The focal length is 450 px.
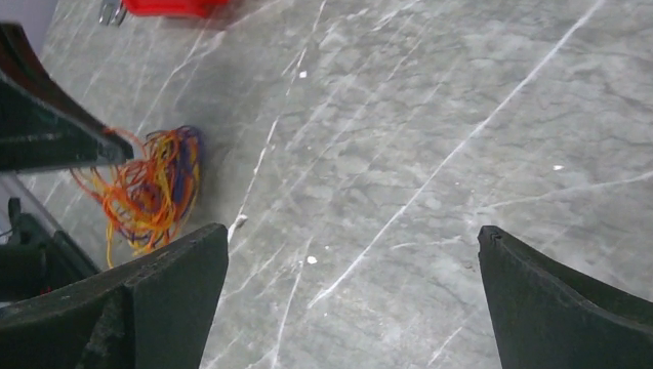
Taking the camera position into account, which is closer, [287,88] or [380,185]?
[380,185]

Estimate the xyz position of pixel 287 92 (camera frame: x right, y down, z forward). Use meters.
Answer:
(-0.030, -0.073, 0.358)

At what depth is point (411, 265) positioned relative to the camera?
26.9cm

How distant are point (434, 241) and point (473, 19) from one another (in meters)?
0.140

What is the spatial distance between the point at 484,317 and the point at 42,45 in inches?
29.61

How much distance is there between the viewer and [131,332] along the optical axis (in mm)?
94

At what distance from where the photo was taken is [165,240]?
0.407m

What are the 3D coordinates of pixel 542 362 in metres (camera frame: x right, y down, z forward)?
(0.046, 0.038, 0.090)

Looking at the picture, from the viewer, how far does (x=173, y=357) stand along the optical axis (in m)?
0.113

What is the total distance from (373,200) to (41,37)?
0.659 m

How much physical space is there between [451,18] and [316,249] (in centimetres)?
18.0

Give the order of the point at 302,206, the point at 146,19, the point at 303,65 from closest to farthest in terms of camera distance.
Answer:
the point at 302,206 < the point at 303,65 < the point at 146,19

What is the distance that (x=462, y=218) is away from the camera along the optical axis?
0.254 metres

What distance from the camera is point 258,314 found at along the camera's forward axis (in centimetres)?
33.9

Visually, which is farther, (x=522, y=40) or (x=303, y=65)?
(x=303, y=65)

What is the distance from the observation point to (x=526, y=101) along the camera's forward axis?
0.242 meters

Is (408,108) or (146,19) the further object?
(146,19)

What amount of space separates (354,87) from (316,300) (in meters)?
0.152

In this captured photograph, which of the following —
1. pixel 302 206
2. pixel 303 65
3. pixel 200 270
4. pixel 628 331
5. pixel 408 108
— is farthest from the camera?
pixel 303 65

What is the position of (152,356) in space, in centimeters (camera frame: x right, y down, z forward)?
(-3.8, 3.8, 10.2)

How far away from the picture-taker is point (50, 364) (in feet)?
0.234

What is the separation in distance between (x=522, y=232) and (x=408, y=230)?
6.9 centimetres

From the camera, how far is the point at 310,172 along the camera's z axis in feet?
1.084
